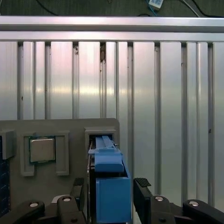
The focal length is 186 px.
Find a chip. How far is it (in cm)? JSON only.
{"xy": [42, 149], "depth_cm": 24.9}
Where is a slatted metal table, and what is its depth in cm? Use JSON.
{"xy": [173, 93], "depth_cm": 27.2}
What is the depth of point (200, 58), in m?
0.27
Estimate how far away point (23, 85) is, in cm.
26.9
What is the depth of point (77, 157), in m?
0.26
